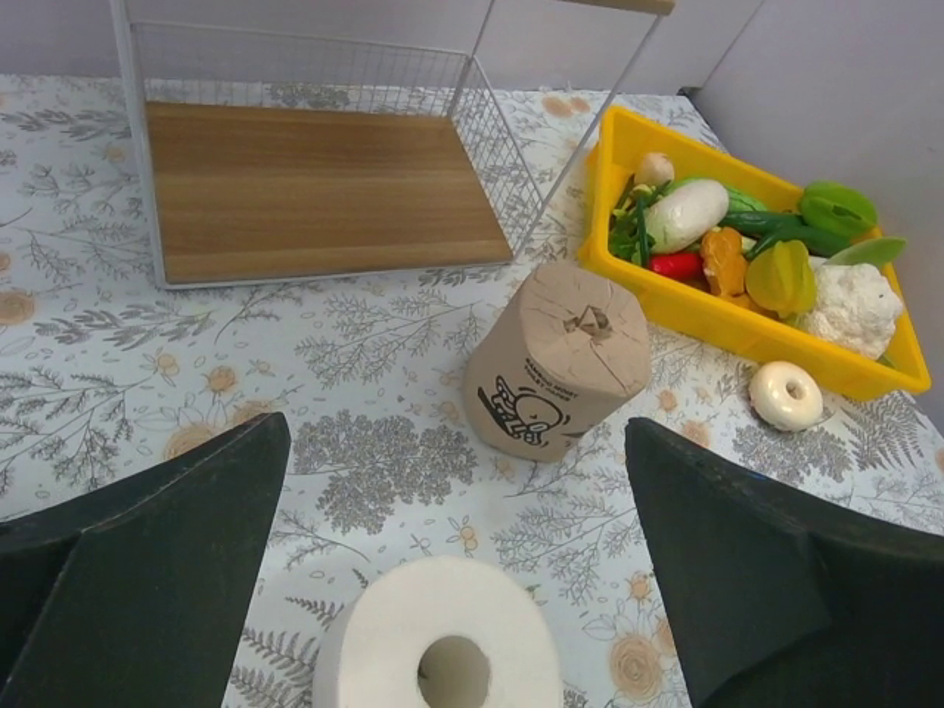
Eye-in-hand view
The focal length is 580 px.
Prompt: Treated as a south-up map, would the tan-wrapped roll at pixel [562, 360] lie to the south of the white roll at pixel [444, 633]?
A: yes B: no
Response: A

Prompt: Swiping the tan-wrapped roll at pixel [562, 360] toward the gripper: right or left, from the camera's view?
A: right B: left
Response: B

